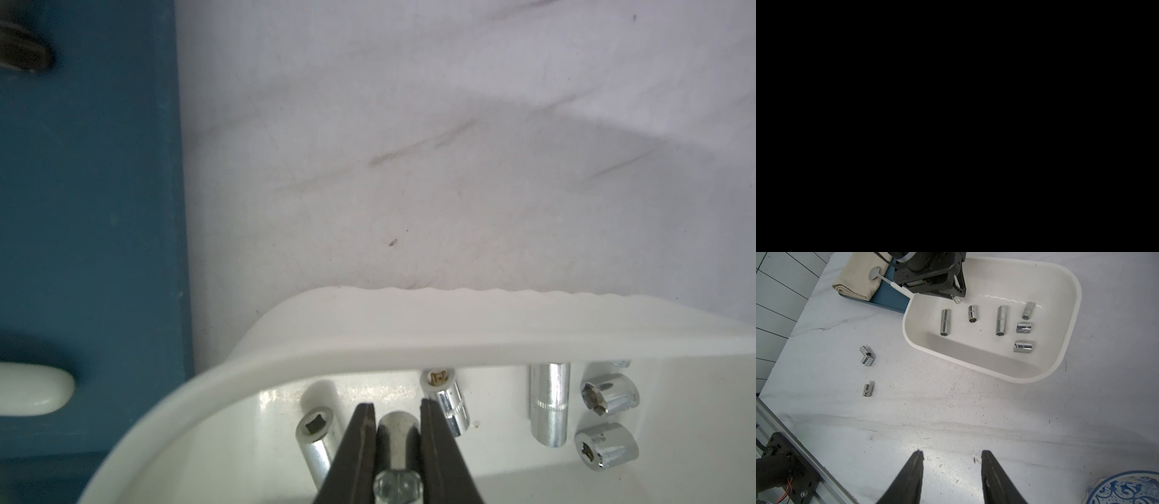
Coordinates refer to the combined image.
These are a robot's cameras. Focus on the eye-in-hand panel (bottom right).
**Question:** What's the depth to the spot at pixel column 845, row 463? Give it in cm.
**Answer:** 30.0 cm

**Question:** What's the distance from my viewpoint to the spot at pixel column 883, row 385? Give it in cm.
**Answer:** 31.2 cm

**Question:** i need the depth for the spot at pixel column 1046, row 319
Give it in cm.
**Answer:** 24.4 cm

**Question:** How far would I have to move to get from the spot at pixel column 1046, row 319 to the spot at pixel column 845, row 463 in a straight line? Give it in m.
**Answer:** 0.475 m

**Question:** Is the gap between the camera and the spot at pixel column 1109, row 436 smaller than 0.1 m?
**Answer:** no

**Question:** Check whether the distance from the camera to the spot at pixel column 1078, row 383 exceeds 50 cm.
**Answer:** no

